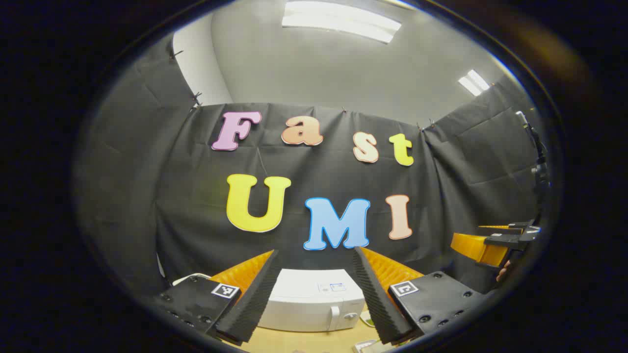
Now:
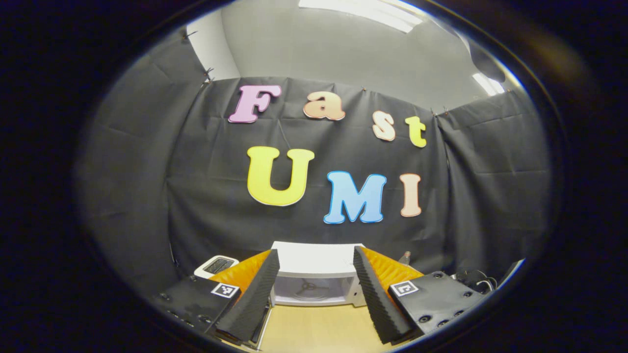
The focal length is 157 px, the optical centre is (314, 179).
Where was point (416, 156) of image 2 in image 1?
[403, 176]
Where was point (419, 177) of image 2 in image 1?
[407, 198]
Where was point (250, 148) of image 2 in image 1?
[230, 176]
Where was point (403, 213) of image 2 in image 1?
[391, 235]
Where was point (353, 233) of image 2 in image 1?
[337, 258]
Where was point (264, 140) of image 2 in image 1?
[243, 168]
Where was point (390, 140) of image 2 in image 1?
[373, 162]
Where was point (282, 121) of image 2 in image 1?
[261, 148]
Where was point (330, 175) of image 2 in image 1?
[309, 202]
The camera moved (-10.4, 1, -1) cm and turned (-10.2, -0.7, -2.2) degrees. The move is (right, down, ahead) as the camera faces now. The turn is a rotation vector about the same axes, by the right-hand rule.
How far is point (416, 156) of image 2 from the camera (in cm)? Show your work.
In image 1: (403, 176)
Lens distortion: too large to triangulate
Estimated depth ≈ 92.5 cm
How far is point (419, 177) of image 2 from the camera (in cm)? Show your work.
In image 1: (407, 198)
Lens distortion: too large to triangulate
Estimated depth ≈ 88.7 cm
